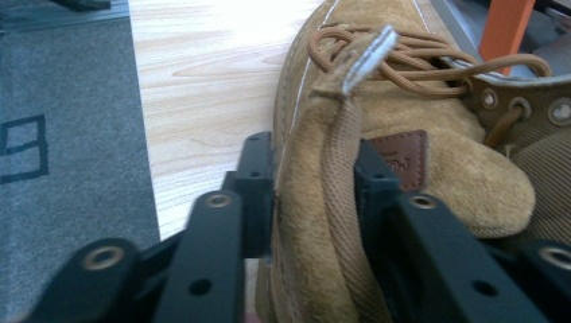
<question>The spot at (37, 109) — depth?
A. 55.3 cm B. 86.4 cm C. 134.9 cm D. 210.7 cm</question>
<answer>B</answer>
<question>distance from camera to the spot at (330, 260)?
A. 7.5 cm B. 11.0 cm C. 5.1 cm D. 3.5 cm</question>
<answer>A</answer>
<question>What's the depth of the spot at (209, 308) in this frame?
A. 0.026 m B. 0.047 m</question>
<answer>B</answer>
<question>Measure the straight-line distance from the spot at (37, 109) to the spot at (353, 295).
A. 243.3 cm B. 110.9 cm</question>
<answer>B</answer>
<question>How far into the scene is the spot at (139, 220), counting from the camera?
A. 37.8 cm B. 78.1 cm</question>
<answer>B</answer>
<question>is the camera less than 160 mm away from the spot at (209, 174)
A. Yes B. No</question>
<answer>B</answer>
